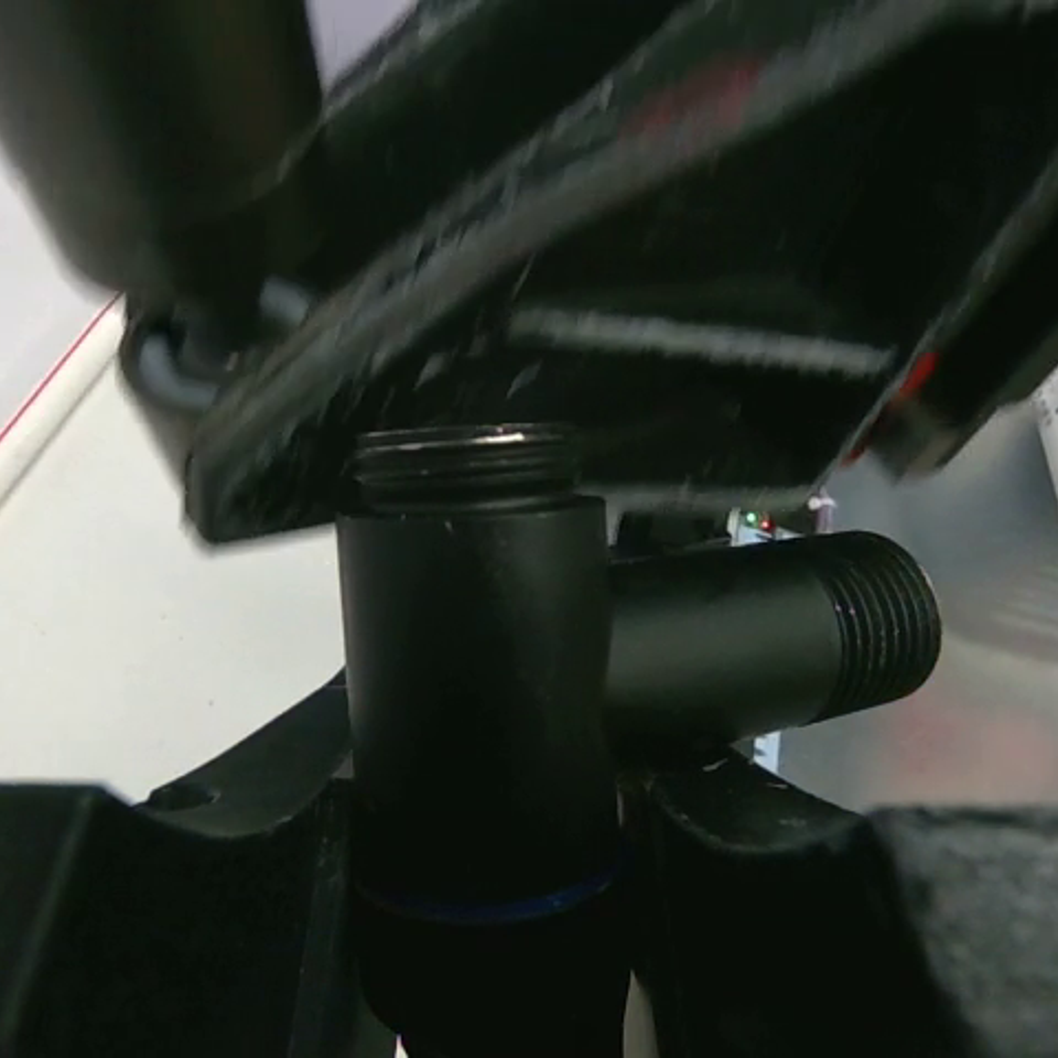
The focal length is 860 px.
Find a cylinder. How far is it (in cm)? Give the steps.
Position in the image: (792, 633)
Edges: (752, 547), (782, 728)
Apparent size = √((782 - 752)² + (728 - 547)²) = 183 px
Actual size ≈ 2.0 cm
Distance from the camera = focal length · actual size / apparent size = 860 · 2.0 / 183 = 9.4 cm
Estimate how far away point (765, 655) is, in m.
0.089
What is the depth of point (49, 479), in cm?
49.1
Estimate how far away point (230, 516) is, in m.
0.085
